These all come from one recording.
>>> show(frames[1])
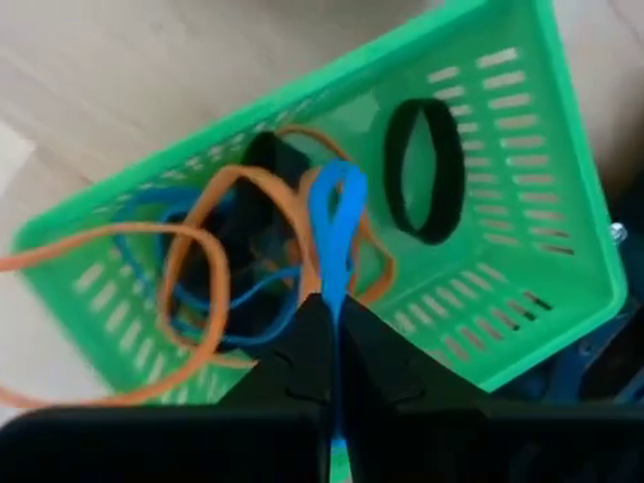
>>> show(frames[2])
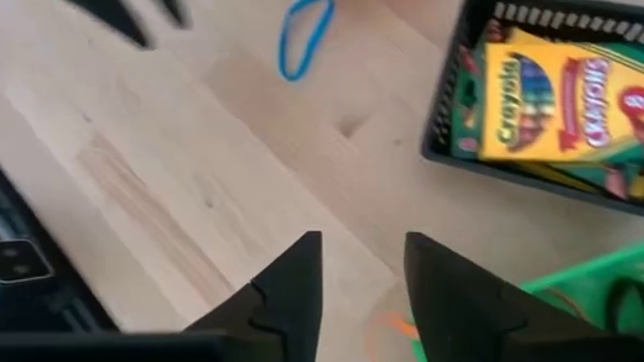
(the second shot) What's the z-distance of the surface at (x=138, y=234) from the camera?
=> The distance between the lens and the surface at (x=138, y=234) is 331 millimeters.
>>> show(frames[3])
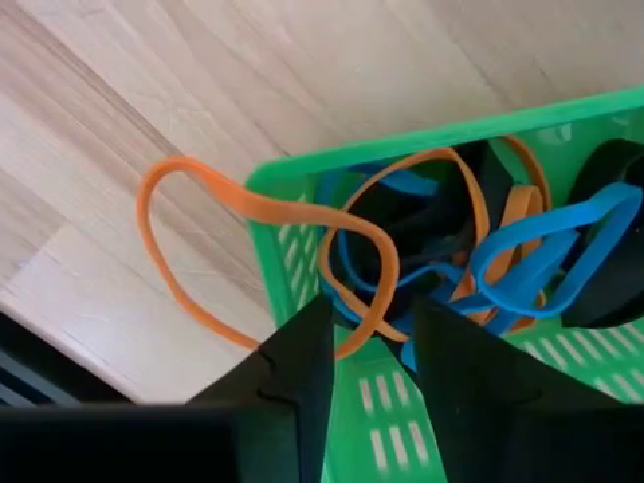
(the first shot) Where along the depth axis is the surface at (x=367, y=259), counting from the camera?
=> Along the camera's viewing axis, the surface at (x=367, y=259) is 185 millimeters out.
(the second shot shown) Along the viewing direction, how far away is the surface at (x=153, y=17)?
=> The scene depth at the surface at (x=153, y=17) is 357 millimeters.
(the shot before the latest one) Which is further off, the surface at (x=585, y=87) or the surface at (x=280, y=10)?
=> As for the surface at (x=585, y=87) and the surface at (x=280, y=10), the farther away is the surface at (x=280, y=10).
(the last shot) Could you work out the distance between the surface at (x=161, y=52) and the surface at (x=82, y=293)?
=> The estimated distance from the surface at (x=82, y=293) to the surface at (x=161, y=52) is 93 millimeters.
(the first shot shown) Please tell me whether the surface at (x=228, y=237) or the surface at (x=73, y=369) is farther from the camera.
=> Measured from the camera, the farther of the surface at (x=228, y=237) and the surface at (x=73, y=369) is the surface at (x=73, y=369).
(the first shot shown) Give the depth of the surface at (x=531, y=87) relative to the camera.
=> The camera sees the surface at (x=531, y=87) at a depth of 134 millimeters.
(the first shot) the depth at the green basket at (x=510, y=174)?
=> The camera's distance to the green basket at (x=510, y=174) comes out to 161 millimeters.
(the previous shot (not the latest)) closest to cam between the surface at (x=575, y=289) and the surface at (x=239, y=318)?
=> In the comparison between the surface at (x=575, y=289) and the surface at (x=239, y=318), the closer to the camera is the surface at (x=239, y=318).
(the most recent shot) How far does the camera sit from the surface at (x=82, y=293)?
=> The z-distance from the camera to the surface at (x=82, y=293) is 168 millimeters.
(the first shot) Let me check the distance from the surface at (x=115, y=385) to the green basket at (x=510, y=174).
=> The straight-line distance between the surface at (x=115, y=385) and the green basket at (x=510, y=174) is 146 millimeters.
